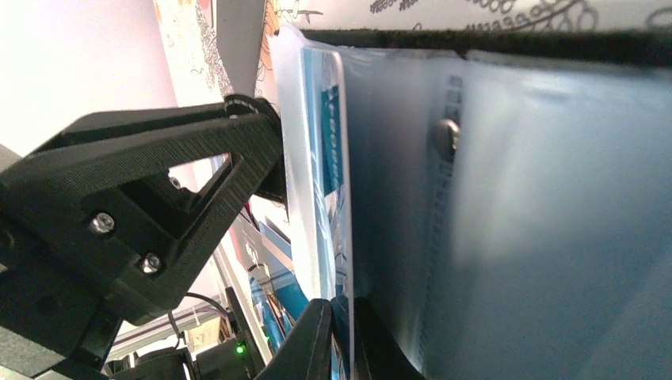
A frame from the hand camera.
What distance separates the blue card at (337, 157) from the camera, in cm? 7.9 centimetres.
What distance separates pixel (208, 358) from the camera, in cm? 40.3 centimetres.
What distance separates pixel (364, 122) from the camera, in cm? 8.3 centimetres.
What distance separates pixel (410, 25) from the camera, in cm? 6.1 centimetres.
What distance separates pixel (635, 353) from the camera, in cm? 4.3 centimetres.
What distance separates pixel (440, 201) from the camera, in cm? 6.8 centimetres.
